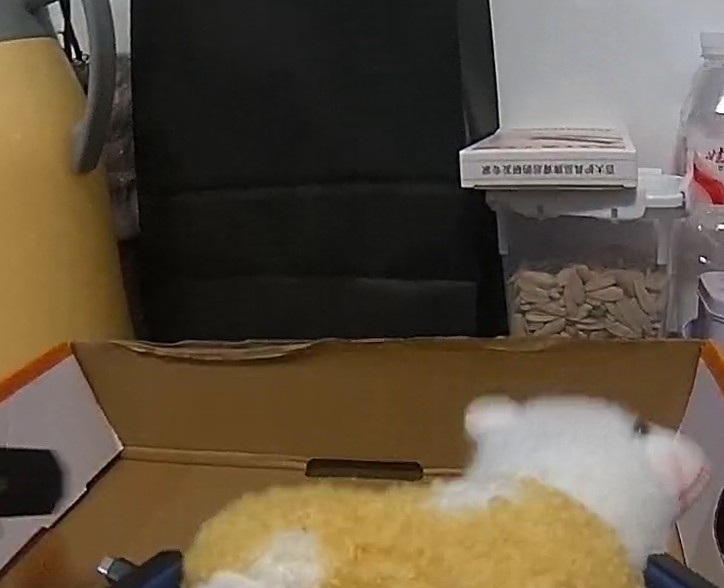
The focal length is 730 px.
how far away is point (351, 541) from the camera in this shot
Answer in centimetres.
11.0

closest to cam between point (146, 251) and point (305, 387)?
point (305, 387)

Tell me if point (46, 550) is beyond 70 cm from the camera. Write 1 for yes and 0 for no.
0

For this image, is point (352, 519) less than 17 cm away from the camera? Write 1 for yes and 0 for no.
1

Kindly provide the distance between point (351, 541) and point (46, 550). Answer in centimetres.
25.3

